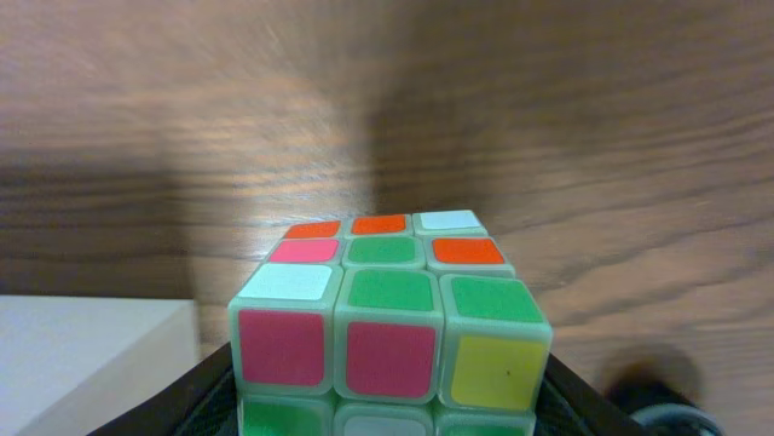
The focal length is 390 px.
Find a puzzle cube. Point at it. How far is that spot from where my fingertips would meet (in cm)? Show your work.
Where the fingertips would meet: pixel (382, 360), depth ≈ 9.5 cm
Puzzle cube: pixel (281, 308), depth ≈ 7.2 cm
Forward = object depth - fingertip depth = 7.2 - 9.5 = -2.3 cm
Right of the fingertips ≈ -1.9 cm
Down from the fingertips ≈ -1.8 cm
Total distance = sqrt(forward^2 + right^2 + down^2) = sqrt((-2.3)^2 + (-1.9)^2 + (-1.8)^2) = 3.5 cm
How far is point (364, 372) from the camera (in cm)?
7.4
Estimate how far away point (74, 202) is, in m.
0.184
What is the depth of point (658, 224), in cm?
17.5
